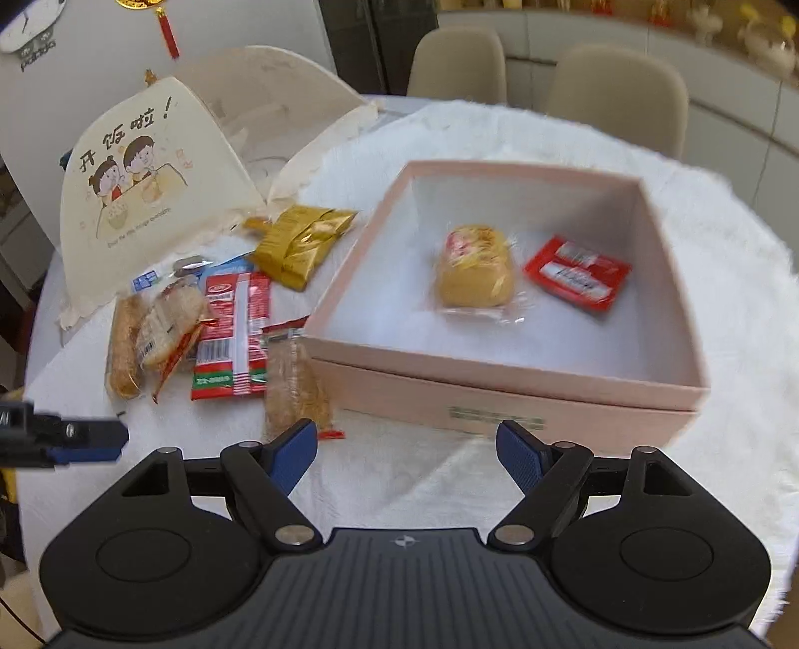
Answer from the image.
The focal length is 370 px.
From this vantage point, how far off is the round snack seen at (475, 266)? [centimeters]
25.1cm.

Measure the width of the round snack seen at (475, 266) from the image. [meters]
0.053m.

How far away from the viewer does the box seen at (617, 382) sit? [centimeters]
13.9cm.

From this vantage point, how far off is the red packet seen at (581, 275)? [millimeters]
261mm.

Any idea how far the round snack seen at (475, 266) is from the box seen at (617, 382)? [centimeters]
13.7cm.

